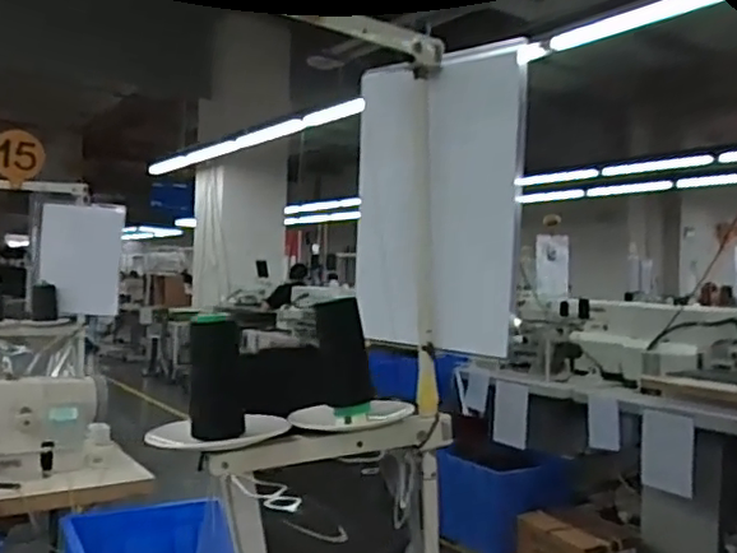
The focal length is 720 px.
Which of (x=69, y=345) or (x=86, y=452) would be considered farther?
(x=69, y=345)

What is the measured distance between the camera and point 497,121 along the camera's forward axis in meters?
0.73

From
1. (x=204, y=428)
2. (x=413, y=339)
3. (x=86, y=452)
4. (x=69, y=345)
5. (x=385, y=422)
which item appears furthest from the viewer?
(x=69, y=345)

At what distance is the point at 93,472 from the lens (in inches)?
65.12

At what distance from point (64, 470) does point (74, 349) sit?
0.45 meters

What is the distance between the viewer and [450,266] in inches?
29.84

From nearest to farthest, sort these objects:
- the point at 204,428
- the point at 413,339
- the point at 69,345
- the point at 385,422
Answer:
1. the point at 204,428
2. the point at 385,422
3. the point at 413,339
4. the point at 69,345

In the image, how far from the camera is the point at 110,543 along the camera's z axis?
1519 mm

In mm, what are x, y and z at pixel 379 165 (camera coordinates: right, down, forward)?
(13, -132, 845)

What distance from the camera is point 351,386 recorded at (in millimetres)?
717

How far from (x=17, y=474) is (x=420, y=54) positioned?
4.450 feet

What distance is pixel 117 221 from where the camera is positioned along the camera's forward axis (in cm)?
206.5

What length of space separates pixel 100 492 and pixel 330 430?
3.619ft

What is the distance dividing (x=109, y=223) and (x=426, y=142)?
1519mm

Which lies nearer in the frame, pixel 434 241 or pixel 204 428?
pixel 204 428

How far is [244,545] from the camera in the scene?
2.256 ft

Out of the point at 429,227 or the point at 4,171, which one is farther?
the point at 4,171

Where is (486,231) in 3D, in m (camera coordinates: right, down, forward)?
(0.121, -0.046, 0.733)

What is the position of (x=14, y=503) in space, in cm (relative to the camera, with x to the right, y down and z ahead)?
(-72.3, 46.5, 146.3)

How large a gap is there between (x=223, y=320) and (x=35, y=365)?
1.56 metres

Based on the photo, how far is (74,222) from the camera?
208.3 cm

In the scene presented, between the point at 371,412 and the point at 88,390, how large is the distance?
116.7cm

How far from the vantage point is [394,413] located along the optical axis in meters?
0.71
